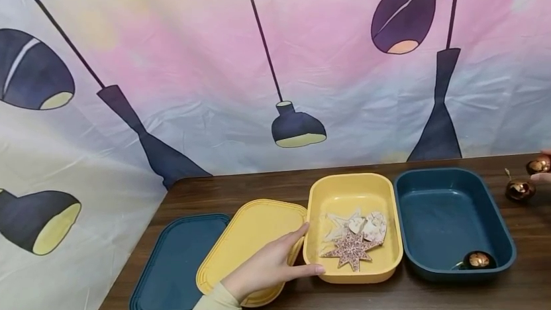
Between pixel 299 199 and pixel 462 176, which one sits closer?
pixel 462 176

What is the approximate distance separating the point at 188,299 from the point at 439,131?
60.4cm

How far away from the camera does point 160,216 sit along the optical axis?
0.758 m

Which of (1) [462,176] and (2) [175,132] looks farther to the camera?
(2) [175,132]

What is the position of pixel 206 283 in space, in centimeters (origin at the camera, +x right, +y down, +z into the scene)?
(-12.2, 25.3, 55.9)

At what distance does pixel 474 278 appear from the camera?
1.486 ft

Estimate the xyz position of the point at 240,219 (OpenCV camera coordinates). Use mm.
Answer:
(-72, 151, 661)

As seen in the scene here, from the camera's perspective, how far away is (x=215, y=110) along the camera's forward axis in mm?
672

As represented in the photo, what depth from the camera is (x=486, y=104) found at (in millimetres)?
559

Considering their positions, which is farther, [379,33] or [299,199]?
[299,199]

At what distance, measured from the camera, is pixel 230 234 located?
64.0 cm

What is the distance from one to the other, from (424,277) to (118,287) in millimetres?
569

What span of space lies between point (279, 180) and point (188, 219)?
23.1 centimetres

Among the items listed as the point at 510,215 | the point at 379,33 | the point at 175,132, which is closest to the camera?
the point at 379,33

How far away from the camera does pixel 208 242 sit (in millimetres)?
638

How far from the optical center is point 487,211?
500 mm

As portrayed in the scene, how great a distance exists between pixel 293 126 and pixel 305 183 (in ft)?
0.568

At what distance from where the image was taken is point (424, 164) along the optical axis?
69.3 centimetres

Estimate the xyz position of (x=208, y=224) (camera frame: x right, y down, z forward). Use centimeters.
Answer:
(-14.3, 16.6, 68.4)

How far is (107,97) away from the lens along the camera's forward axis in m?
0.616

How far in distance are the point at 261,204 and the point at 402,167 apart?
1.129 ft

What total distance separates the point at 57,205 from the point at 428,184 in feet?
2.185

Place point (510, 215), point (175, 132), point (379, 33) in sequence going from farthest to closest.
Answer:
point (175, 132) → point (510, 215) → point (379, 33)
